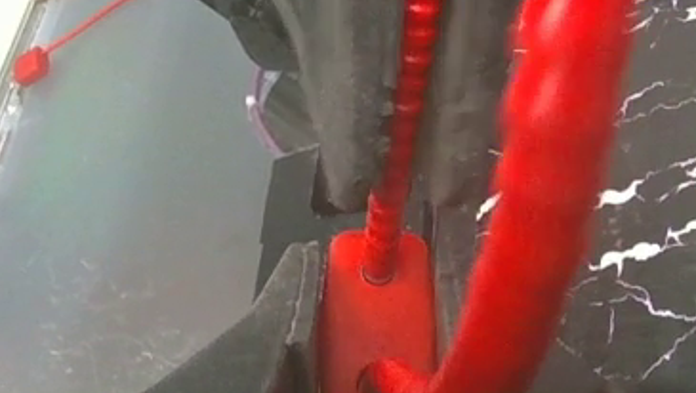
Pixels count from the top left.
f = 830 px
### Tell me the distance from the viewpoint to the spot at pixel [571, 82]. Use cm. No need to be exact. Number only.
5

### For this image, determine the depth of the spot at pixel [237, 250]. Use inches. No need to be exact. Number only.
22

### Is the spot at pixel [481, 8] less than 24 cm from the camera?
Yep

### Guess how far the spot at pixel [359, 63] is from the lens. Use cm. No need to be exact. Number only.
10

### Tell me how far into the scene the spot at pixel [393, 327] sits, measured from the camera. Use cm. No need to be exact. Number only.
12

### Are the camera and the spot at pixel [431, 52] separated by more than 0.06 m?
Yep

